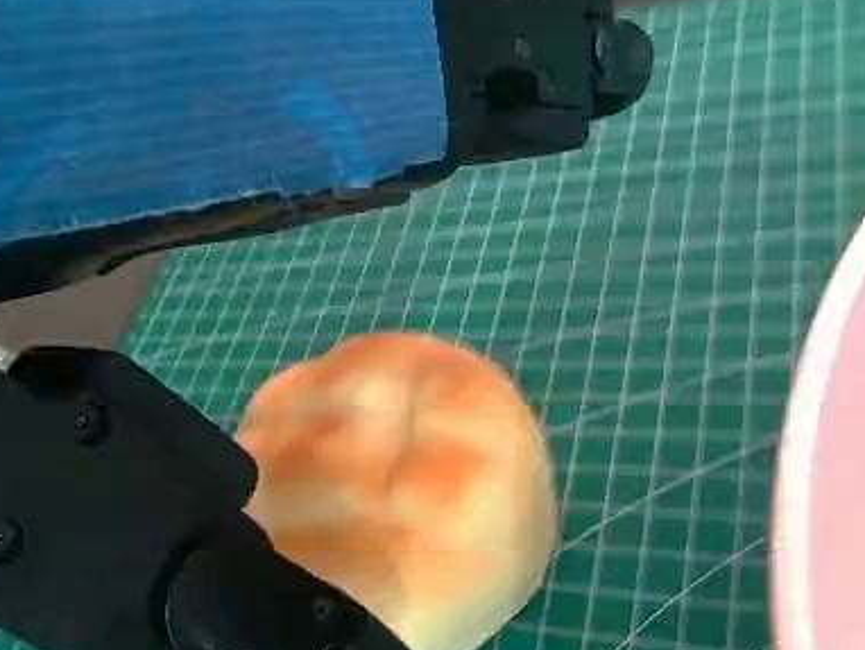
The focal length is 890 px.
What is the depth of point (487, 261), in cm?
26.0
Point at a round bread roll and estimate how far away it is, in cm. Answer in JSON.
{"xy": [399, 451], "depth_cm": 17.6}
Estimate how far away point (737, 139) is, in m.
0.252
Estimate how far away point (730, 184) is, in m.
0.242
